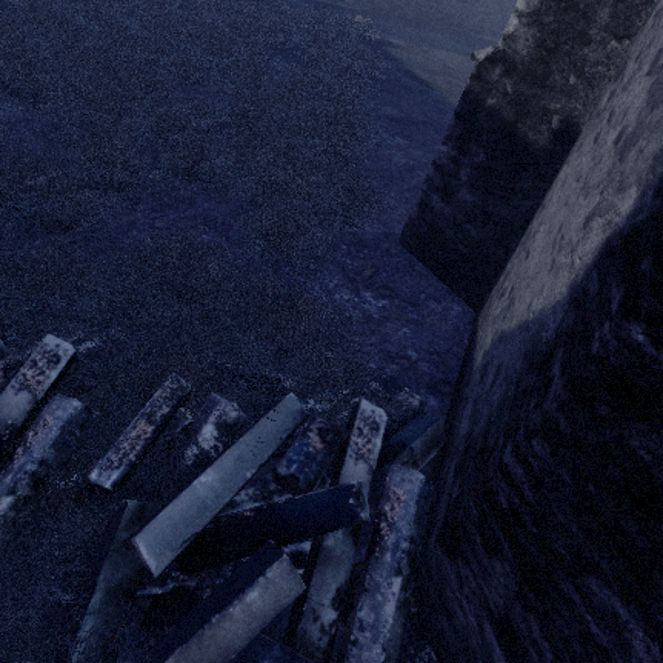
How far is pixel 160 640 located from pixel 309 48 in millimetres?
11024

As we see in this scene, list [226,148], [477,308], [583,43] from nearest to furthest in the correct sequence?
1. [583,43]
2. [477,308]
3. [226,148]

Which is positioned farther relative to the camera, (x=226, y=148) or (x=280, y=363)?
(x=226, y=148)

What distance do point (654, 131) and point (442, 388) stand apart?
2.69m

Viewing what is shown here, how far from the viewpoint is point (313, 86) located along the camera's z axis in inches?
317

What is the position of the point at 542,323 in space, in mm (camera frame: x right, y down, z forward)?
(1050, -52, 2477)

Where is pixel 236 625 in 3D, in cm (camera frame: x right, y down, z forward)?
(-41, 122, 224)

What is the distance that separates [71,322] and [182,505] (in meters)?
1.74

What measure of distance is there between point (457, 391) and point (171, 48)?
302 inches

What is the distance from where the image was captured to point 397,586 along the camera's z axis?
2644 millimetres

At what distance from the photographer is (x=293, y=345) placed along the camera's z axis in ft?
12.1

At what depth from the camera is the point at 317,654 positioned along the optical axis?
2.52 meters

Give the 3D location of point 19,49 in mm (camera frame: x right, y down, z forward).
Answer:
(-4224, -3816, 6215)

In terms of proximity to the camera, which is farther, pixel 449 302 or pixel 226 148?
pixel 226 148

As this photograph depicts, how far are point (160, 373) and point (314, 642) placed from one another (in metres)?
1.76

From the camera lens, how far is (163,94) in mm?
6631

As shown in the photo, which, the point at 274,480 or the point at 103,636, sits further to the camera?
the point at 274,480

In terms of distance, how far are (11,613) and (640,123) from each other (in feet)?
12.2

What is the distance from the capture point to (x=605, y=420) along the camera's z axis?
66.0 inches

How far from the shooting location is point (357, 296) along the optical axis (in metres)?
4.95

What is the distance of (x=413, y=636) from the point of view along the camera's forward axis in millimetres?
2933

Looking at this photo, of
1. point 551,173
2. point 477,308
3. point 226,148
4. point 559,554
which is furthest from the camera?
point 226,148

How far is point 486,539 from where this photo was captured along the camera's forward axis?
2.28 metres
